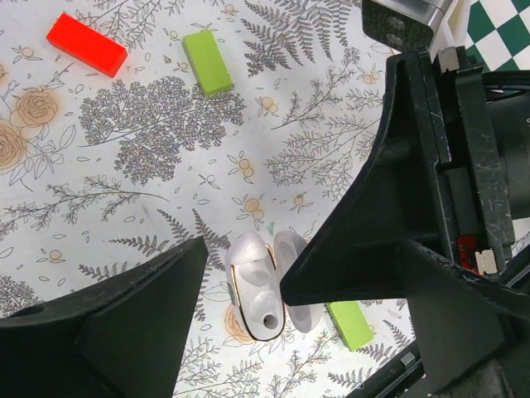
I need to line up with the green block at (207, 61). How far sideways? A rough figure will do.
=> 3 in to the left
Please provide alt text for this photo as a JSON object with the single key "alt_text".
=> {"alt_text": "A black gripper around a small white open case, above a floral-patterned surface with one red block and two green blocks."}
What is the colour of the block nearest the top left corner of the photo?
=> The block nearest the top left corner is red.
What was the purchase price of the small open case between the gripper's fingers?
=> The price cannot be determined from the photo.
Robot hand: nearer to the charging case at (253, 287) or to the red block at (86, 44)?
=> The charging case
